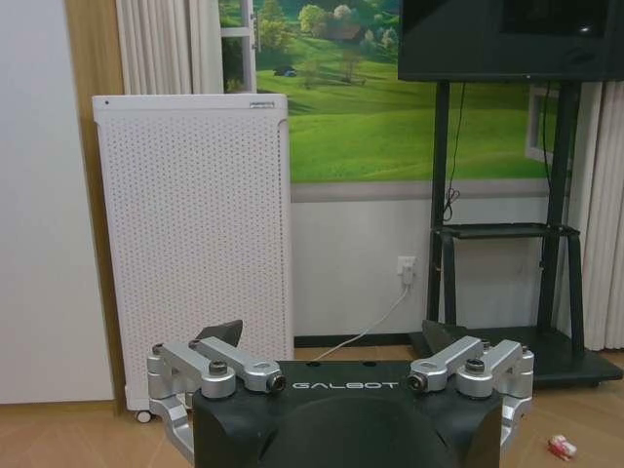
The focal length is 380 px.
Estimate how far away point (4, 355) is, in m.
1.257
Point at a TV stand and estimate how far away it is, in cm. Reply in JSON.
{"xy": [551, 356], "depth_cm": 153.4}
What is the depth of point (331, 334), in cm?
182.7
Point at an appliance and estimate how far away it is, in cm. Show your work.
Position in the image: (195, 244)
Opposite edges: (111, 252), (290, 247)
Size in pixels = √((290 - 111)² + (252 - 247)²) = 179 px
Real size ≈ 55.3 cm
Depth = focal length × real size / size in pixels = 380 × 55.3 / 179 = 117.4 cm
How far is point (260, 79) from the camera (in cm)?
158.2
